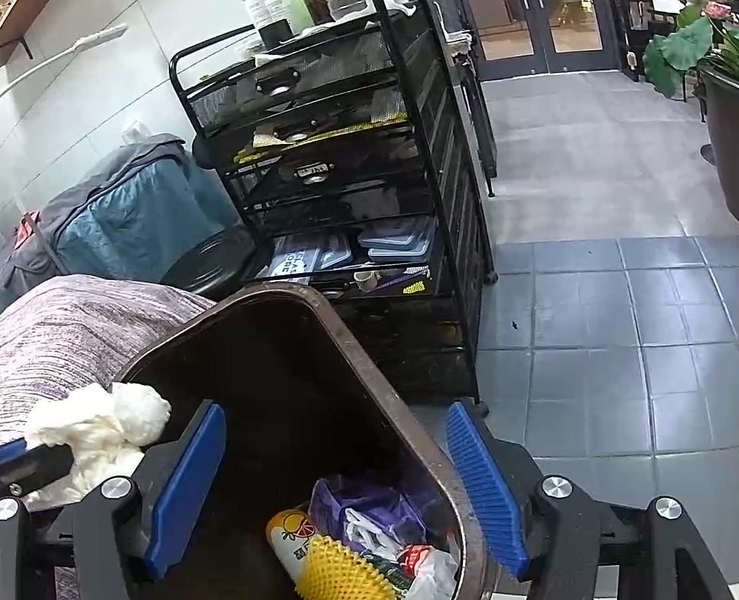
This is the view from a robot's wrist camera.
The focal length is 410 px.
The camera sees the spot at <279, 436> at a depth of sixteen inches.
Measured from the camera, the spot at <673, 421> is twenty-eight inches away.
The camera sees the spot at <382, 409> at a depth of eight inches.
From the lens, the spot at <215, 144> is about twenty-four inches away.
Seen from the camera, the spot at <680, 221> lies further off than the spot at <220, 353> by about thirty-six inches.
